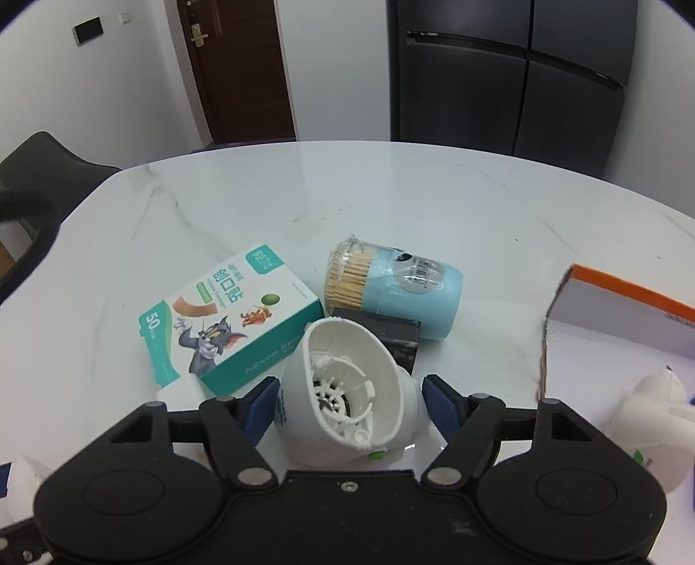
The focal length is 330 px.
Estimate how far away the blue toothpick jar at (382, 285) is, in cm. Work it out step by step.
Actual size: about 7.1 cm
Endpoints: (326, 270), (458, 307)
Apparent size = sqrt((458 - 326)^2 + (307 - 270)^2) = 137 px
Depth = focal length * actual size / apparent size = 330 * 7.1 / 137 = 17.1 cm
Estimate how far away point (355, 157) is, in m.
0.34
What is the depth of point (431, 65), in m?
0.81
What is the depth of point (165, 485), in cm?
4.8
